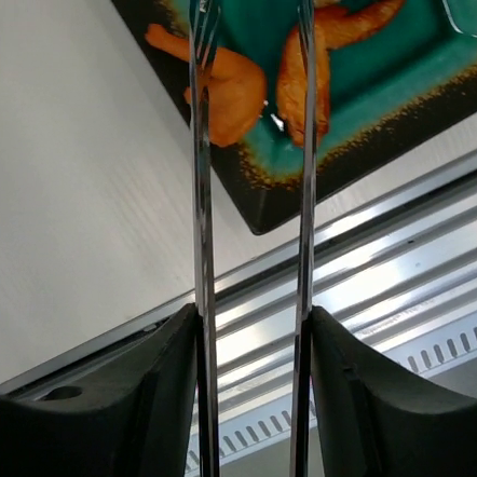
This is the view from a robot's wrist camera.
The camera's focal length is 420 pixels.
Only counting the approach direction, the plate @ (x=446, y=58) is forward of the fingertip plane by 17.0 cm.
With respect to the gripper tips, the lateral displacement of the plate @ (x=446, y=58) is 11.0 cm right.
